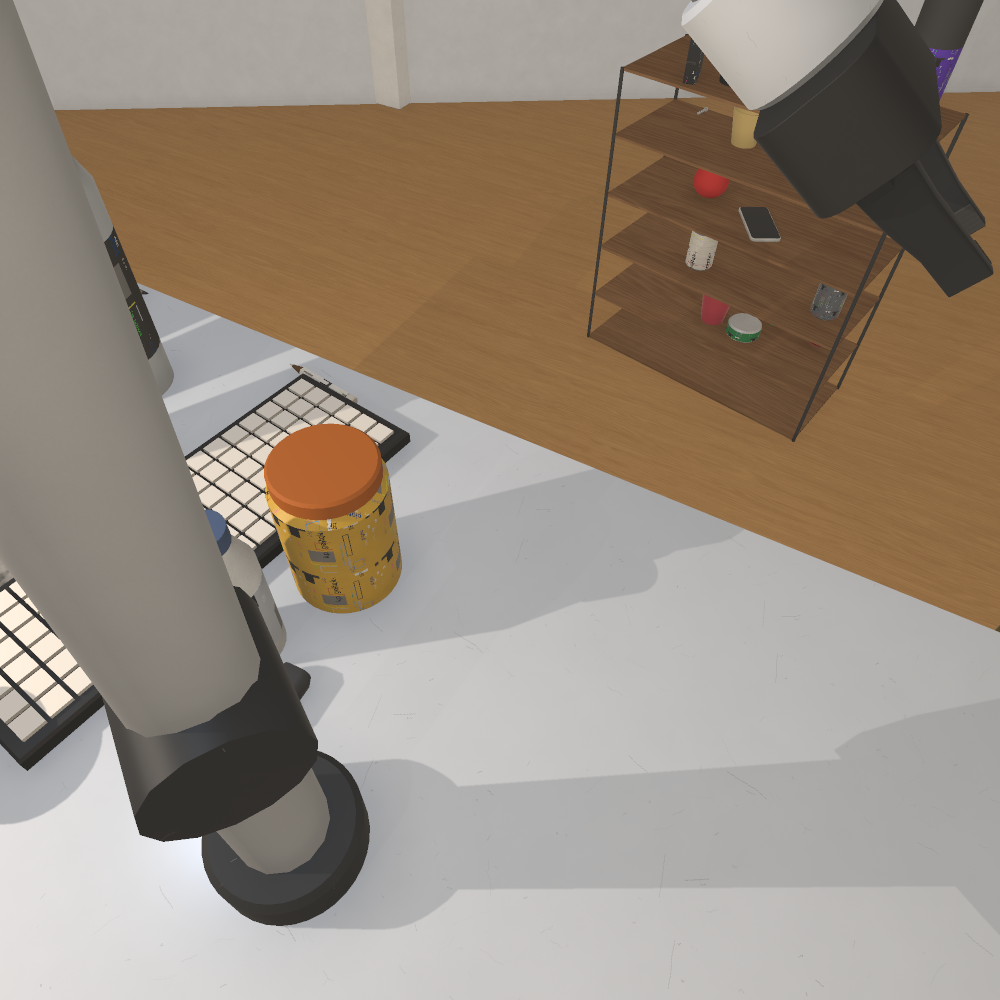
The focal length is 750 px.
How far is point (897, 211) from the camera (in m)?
0.334
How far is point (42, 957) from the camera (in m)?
0.398
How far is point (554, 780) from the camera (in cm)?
46.3
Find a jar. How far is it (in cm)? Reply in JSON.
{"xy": [334, 516], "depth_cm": 45.5}
